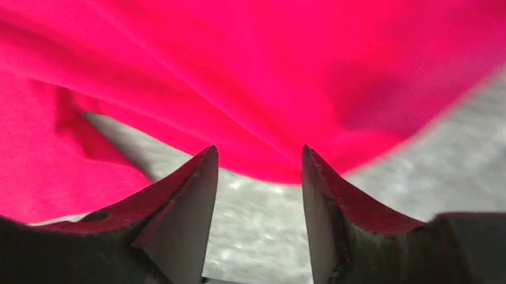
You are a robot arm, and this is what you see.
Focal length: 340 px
The Euclidean distance from the gripper fingertips to the cloth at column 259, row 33 is 7.9 centimetres.
